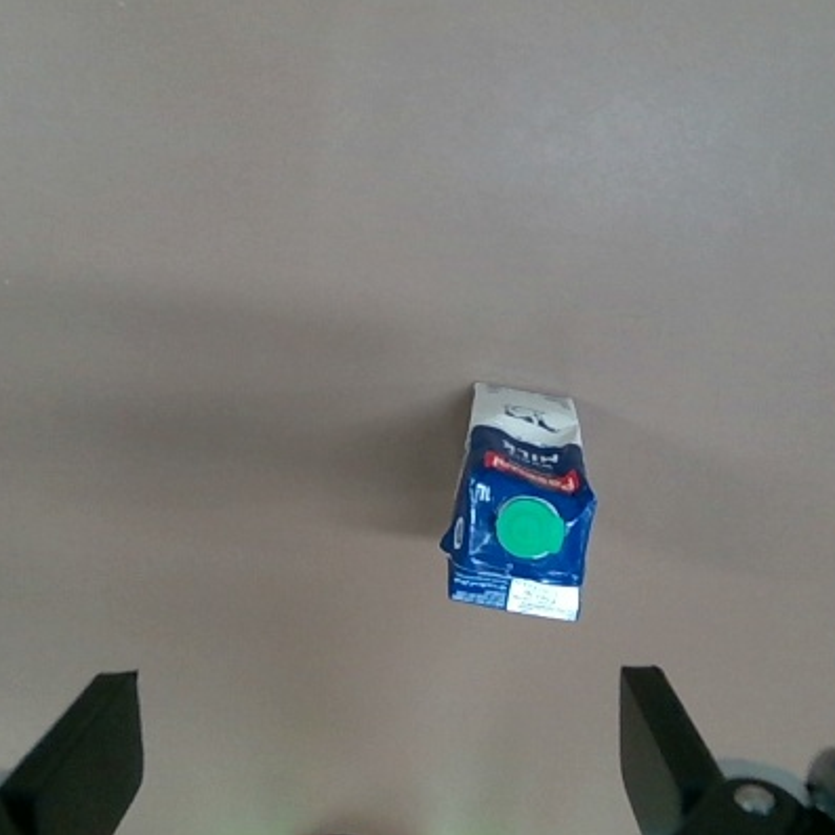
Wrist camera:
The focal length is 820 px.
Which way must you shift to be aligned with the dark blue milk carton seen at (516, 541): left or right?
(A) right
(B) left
A
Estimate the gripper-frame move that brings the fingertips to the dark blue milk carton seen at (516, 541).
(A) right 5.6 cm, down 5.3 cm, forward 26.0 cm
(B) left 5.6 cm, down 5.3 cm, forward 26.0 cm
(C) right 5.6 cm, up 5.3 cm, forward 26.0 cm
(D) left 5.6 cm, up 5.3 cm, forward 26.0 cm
A
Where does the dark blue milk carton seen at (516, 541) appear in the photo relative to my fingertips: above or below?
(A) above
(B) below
A
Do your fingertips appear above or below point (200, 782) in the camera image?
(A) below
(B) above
B
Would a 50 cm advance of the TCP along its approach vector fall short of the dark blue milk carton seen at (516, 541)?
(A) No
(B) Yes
A
